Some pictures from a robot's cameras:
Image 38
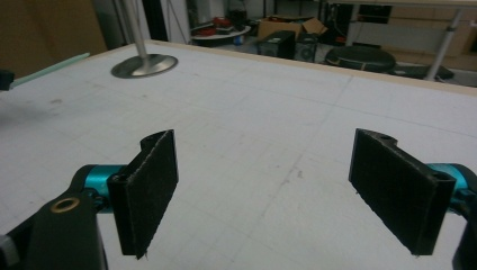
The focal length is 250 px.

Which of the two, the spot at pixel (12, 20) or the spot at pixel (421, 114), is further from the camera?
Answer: The spot at pixel (12, 20)
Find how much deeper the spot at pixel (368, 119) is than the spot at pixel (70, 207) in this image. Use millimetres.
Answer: 274 millimetres
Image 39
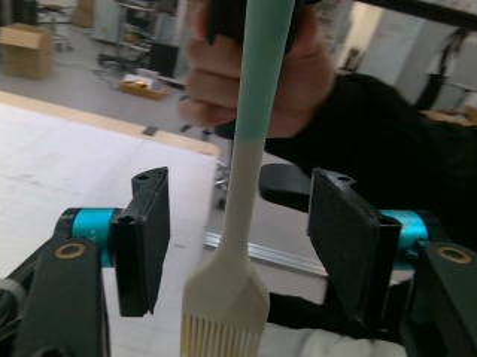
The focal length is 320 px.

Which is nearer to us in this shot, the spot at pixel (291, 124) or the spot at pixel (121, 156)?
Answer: The spot at pixel (291, 124)
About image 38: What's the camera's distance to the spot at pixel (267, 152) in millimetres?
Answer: 286 millimetres
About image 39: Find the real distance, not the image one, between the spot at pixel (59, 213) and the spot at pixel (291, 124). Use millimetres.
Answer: 236 millimetres
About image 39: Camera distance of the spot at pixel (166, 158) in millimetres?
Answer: 474 millimetres
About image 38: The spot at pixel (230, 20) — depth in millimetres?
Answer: 3092 millimetres
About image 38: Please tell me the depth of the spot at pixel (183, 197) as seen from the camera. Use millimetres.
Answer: 237 millimetres
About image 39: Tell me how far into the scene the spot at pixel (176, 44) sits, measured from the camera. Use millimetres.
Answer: 3438 millimetres
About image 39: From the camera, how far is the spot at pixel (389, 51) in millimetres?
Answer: 4019 millimetres
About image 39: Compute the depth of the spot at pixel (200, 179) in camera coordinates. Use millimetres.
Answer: 447 millimetres
